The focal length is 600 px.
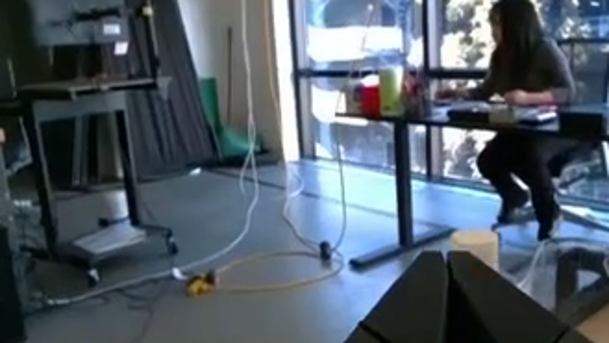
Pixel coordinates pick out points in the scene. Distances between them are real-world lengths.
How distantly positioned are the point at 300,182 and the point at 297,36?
127.9cm

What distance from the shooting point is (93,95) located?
312.3 centimetres

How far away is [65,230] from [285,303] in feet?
4.974

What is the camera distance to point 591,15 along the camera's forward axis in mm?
3350

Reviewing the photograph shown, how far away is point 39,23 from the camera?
302.9 cm

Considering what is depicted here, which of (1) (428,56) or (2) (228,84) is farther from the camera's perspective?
(2) (228,84)

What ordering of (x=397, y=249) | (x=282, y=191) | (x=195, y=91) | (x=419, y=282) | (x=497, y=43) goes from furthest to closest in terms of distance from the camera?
(x=195, y=91) > (x=282, y=191) > (x=397, y=249) > (x=497, y=43) > (x=419, y=282)

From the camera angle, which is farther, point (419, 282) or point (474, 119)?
point (474, 119)

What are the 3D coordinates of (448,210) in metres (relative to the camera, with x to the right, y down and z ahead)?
(0.936, 0.251, 3.786)

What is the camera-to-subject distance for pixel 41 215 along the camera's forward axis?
322.3 centimetres

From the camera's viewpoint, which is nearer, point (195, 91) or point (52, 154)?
point (52, 154)

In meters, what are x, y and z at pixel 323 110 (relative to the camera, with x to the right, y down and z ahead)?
(0.172, -0.514, 5.089)

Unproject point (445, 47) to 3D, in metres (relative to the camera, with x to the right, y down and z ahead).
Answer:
(1.004, -0.881, 4.166)

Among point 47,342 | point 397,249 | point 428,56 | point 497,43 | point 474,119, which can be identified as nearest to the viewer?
point 474,119

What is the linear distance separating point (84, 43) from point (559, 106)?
2309mm

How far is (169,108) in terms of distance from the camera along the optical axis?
5.018m

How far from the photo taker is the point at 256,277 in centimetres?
299.3

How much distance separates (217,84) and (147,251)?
200.9 cm

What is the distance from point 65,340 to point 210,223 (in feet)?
4.926

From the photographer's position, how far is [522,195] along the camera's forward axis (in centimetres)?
309.0

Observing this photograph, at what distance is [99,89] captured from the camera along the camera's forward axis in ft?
9.979

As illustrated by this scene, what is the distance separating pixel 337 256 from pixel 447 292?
3.127 m

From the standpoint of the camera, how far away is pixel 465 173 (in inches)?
166.91
